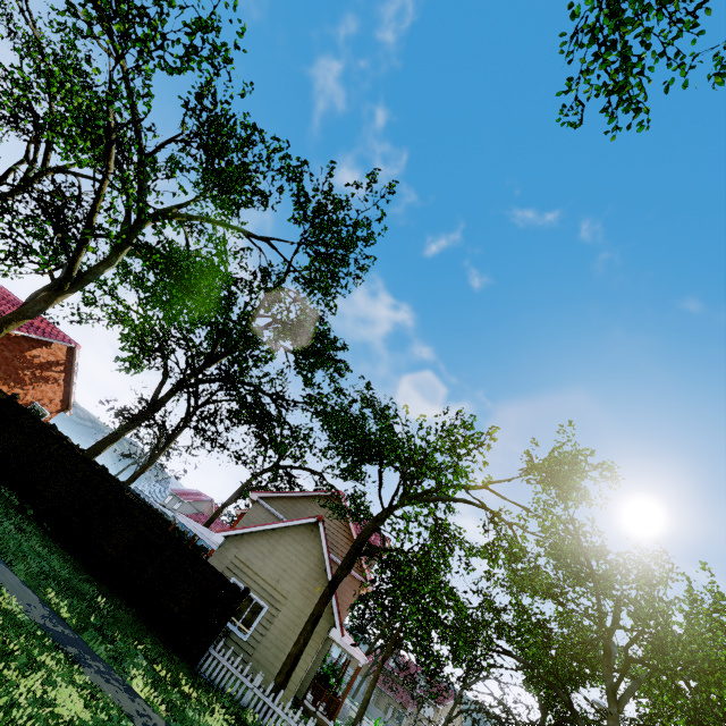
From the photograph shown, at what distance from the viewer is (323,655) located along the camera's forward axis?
61.7 feet

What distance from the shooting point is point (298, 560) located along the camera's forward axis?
1664 cm

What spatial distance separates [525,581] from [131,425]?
27.3 m

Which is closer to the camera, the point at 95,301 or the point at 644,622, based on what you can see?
the point at 644,622

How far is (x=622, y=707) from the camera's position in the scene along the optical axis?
10.3m

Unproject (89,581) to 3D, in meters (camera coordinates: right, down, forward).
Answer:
(-8.44, 6.73, 11.18)

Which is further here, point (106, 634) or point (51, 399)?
point (51, 399)

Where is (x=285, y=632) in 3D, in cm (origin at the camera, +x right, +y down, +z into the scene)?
(-323, 1120, 1509)

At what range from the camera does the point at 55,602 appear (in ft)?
27.6

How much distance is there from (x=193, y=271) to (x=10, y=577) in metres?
8.38

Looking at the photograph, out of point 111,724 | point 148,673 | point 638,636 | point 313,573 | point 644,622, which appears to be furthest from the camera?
point 313,573

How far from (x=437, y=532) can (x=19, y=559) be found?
1408 cm

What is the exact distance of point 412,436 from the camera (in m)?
10.8

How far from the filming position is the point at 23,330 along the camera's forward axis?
21766 millimetres

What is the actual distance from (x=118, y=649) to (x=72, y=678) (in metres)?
2.83

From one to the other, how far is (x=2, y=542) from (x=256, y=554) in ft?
30.6

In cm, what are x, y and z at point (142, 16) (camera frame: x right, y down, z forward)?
(-402, -631, 661)

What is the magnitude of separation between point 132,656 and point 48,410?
25027 millimetres

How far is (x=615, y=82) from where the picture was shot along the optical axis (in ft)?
41.1

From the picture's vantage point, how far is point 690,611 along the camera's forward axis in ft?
60.2

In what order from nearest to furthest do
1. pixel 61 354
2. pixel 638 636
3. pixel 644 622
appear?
pixel 644 622 < pixel 638 636 < pixel 61 354

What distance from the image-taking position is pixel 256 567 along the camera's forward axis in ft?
53.1

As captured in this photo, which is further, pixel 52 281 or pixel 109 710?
pixel 52 281
